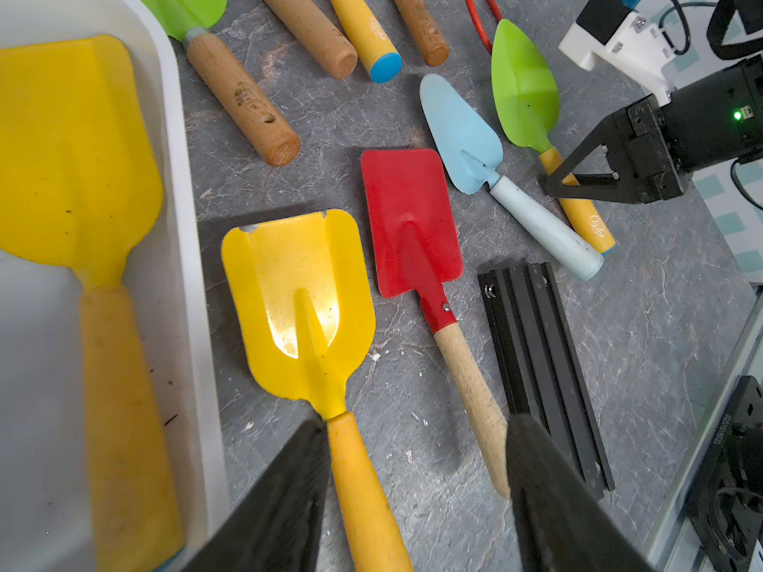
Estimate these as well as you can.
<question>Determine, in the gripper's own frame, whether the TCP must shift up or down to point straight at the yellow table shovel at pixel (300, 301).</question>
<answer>Move the gripper down.</answer>
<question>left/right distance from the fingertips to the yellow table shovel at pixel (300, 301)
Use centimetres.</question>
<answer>Something like 5.9 centimetres to the left.</answer>
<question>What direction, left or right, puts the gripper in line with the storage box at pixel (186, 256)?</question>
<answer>It's left for the storage box at pixel (186, 256).</answer>
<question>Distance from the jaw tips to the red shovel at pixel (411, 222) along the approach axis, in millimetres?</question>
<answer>164 millimetres in the pointing direction.</answer>
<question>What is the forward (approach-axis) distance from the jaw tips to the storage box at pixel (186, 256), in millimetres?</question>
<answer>50 millimetres.</answer>
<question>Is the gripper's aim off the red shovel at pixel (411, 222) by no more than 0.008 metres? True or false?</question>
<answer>False</answer>
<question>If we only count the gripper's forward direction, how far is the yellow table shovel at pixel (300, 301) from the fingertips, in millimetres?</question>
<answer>I'd say 94 millimetres.</answer>
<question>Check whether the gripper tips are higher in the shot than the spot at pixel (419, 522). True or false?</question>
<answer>True.</answer>
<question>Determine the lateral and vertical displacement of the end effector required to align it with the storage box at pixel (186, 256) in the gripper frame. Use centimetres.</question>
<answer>Shift 8.0 centimetres to the left and 2.3 centimetres up.</answer>
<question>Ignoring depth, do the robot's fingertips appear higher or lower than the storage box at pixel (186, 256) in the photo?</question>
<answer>In the photo, the robot's fingertips appear lower than the storage box at pixel (186, 256).</answer>
